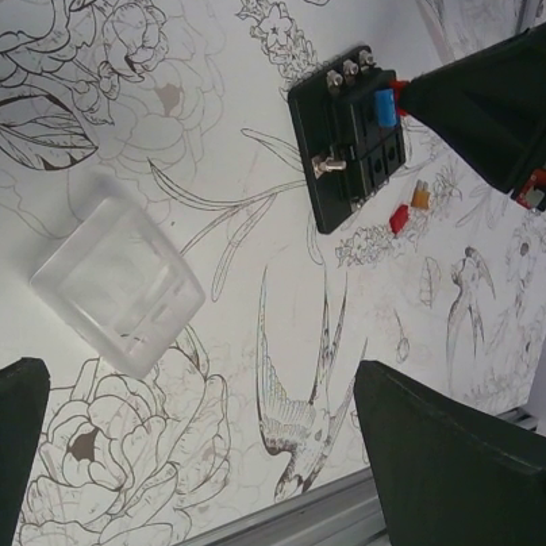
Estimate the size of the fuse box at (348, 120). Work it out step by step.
True size: about 7.6 cm
Edges: (335, 59), (367, 199)
Apparent size = sqrt((367 - 335)^2 + (199 - 59)^2) = 144 px
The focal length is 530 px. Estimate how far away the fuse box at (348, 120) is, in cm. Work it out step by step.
Distance = focal length * true size / apparent size = 530 * 7.6 / 144 = 28.0 cm
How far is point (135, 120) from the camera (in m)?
0.212
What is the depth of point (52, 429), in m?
0.220
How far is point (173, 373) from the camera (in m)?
0.259
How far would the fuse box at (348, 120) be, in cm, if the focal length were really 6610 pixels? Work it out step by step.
Distance = focal length * true size / apparent size = 6610 * 7.6 / 144 = 348.9 cm
